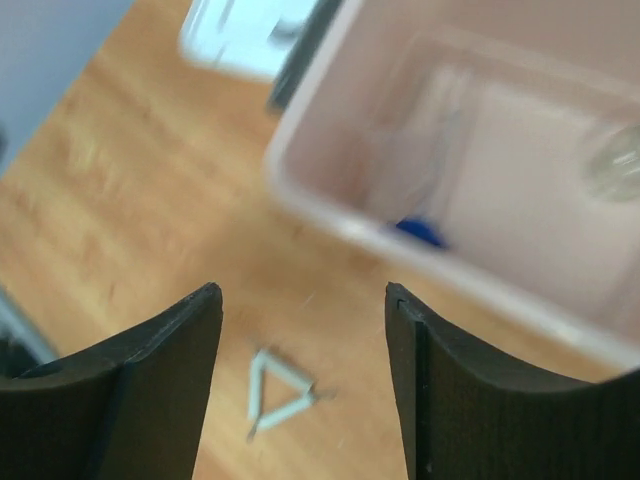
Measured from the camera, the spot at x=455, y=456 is 7.1 cm away.
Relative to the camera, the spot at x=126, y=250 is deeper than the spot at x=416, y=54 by 7.7 cm.
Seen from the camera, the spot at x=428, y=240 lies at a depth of 33.7 cm.
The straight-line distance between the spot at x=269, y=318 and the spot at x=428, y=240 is 16.2 cm.
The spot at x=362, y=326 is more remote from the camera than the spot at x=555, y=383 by 31.4 cm.
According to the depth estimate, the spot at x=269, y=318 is 39.8 cm from the camera.
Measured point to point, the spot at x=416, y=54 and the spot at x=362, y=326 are 24.1 cm apart.
